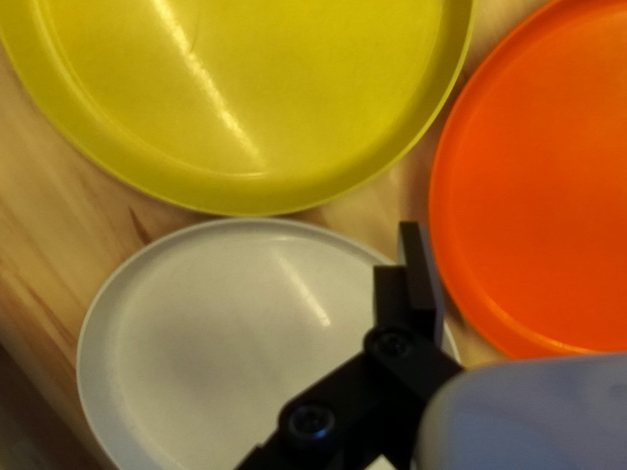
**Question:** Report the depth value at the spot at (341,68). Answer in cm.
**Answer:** That's 29.9cm.

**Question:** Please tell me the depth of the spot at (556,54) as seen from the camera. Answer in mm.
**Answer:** About 281mm from the camera.

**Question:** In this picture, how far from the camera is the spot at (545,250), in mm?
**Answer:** Maybe 315mm.

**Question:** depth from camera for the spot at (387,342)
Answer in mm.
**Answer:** Its depth is about 101mm.

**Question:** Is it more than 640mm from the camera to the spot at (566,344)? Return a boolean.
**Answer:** false

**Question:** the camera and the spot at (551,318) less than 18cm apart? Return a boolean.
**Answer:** false

